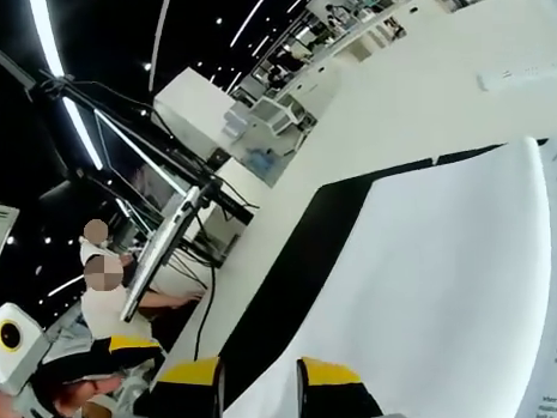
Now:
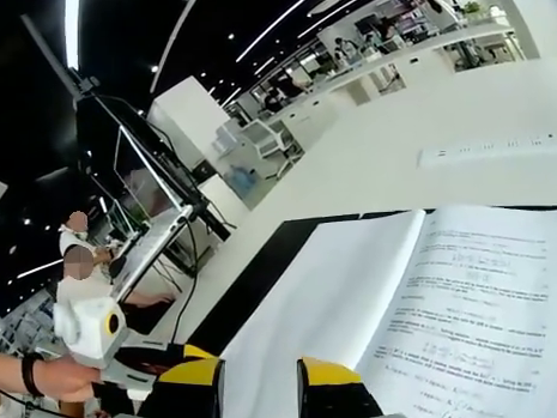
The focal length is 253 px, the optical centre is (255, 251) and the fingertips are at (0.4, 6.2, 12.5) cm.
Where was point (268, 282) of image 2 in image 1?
[329, 257]
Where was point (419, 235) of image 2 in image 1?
[545, 173]
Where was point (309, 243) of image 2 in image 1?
[369, 204]
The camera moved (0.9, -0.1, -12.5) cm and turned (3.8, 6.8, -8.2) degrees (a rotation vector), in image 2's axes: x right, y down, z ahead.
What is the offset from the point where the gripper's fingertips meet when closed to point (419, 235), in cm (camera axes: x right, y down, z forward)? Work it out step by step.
Same point in image 1: (545, 173)
Lens distortion: too large to triangulate
Depth by eye ≈ 21.8 cm
Right of the camera ≈ 16.7 cm
Down from the camera ≈ -1.7 cm
Offset = (right, down, depth) - fingertips = (16.7, -1.7, 21.8) - (0.4, 6.2, 12.5) = (16.3, -7.9, 9.3) cm
Would the fingertips close on that exact spot? no
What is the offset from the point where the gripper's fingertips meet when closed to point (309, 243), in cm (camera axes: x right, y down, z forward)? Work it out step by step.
Same point in image 1: (369, 204)
Lens distortion: too large to triangulate
Depth by eye ≈ 36.9 cm
Right of the camera = (x - centre x) × depth / focal length = (309 - 255) × 36.9 / 253 = 7.9 cm
Down from the camera = (y - centre y) × depth / focal length = (243 - 251) × 36.9 / 253 = -1.2 cm
Offset = (right, down, depth) - fingertips = (7.9, -1.2, 36.9) - (0.4, 6.2, 12.5) = (7.5, -7.4, 24.4) cm
Would the fingertips close on that exact spot? no
